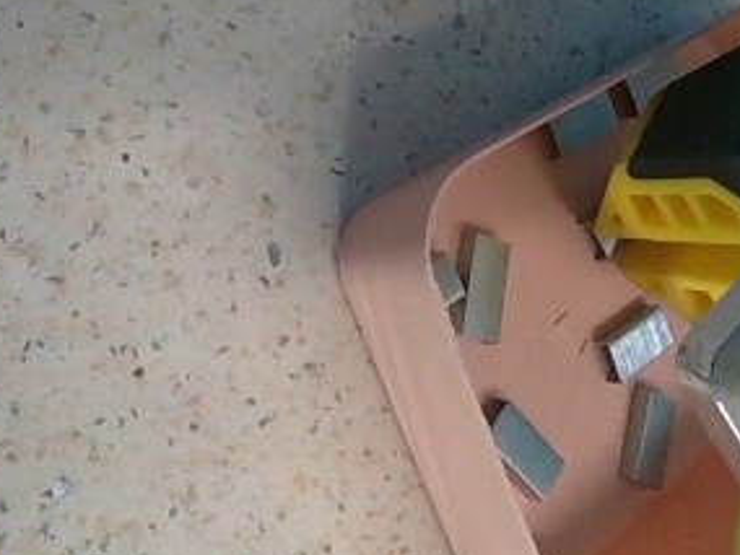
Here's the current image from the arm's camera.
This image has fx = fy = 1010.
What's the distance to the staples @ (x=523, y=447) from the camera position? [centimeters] about 27.2 cm
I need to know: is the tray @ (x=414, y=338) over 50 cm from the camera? no
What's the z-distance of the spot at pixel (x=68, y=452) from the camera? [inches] about 8.1 in
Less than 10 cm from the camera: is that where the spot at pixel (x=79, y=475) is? no
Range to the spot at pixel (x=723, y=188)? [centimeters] about 22.8 cm
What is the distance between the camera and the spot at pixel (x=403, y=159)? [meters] about 0.256 m
